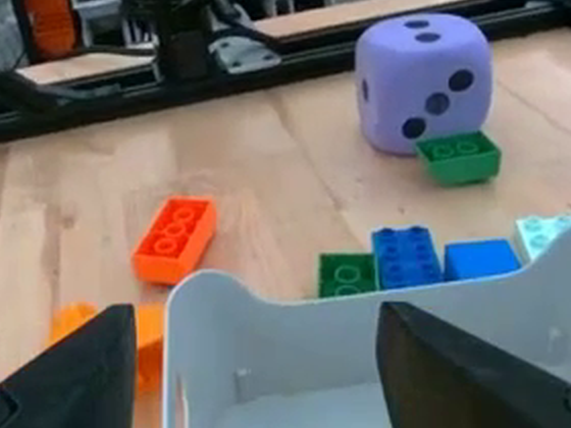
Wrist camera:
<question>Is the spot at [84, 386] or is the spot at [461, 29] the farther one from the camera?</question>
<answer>spot at [461, 29]</answer>
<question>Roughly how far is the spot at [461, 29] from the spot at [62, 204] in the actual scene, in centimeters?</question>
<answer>31.1</answer>
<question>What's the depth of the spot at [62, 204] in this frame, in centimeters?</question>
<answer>47.8</answer>
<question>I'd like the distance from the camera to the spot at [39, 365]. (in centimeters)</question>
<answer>7.6</answer>
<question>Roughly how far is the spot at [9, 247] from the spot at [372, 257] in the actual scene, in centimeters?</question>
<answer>24.8</answer>
